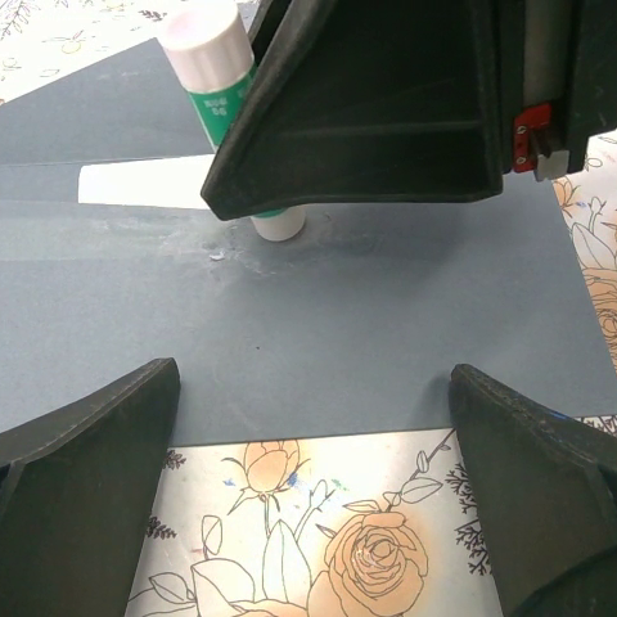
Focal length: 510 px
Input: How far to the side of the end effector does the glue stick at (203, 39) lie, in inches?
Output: It's 0.9 inches to the left.
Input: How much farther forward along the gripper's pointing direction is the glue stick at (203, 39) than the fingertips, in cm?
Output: The glue stick at (203, 39) is 3.6 centimetres ahead.
